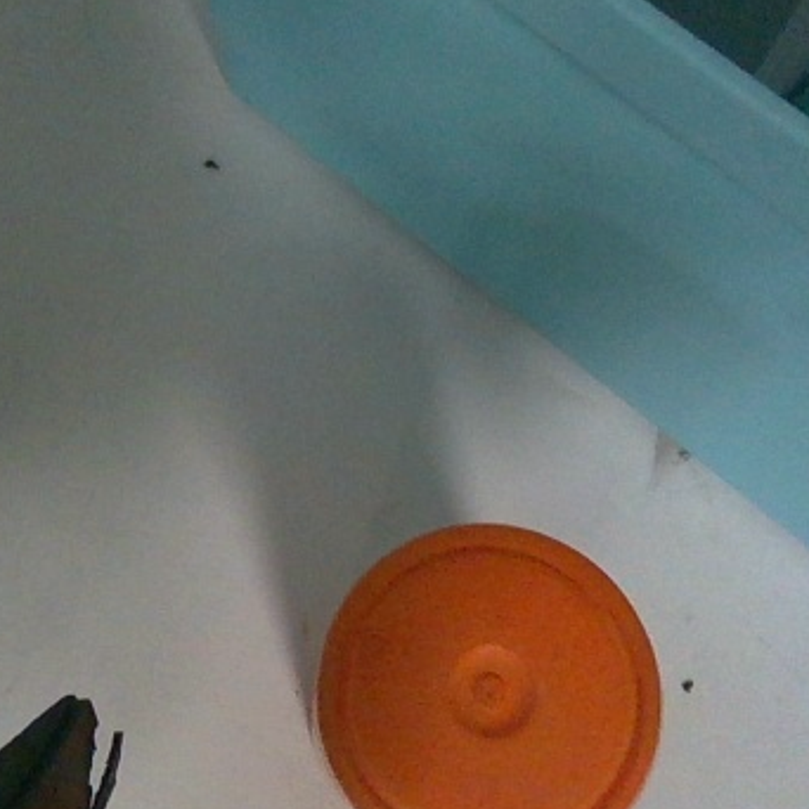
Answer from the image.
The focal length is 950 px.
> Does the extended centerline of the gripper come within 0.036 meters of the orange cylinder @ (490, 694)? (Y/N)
Y
